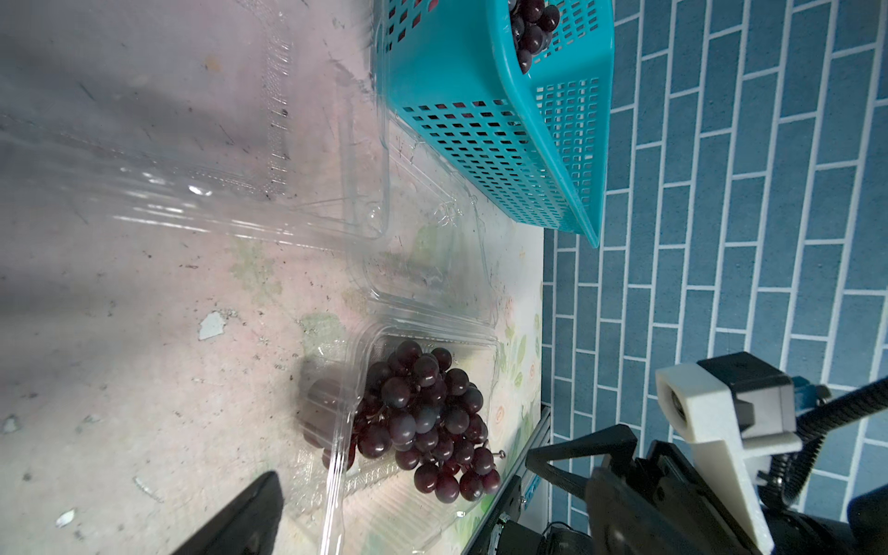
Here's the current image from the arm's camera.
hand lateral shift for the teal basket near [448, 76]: 0.3 inches to the right.
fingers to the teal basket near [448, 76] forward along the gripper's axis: 5.3 inches.
